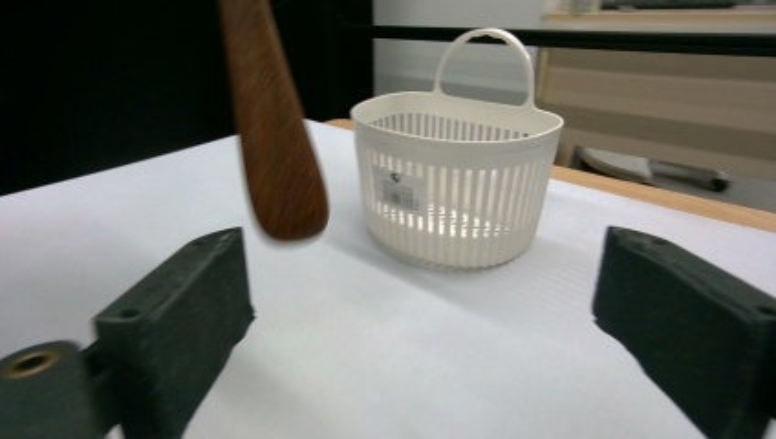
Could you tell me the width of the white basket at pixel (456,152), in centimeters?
15.7
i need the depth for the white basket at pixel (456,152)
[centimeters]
24.9
